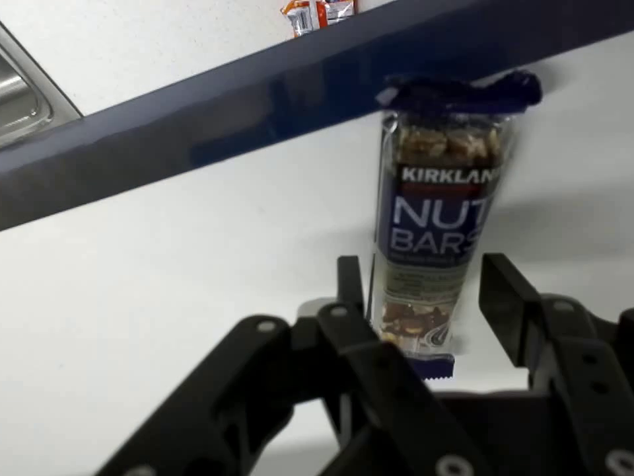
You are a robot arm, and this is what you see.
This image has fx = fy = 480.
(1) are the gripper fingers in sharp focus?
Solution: No, they look somewhat soft and blurry.
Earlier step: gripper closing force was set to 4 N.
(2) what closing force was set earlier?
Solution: 4 N
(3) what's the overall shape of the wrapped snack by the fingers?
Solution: long and rectangular
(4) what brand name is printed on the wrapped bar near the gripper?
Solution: Kirkland
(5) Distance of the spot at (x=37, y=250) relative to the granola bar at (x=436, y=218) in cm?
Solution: 15.3 centimeters
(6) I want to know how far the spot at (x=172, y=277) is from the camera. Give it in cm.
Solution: 20.3 centimeters
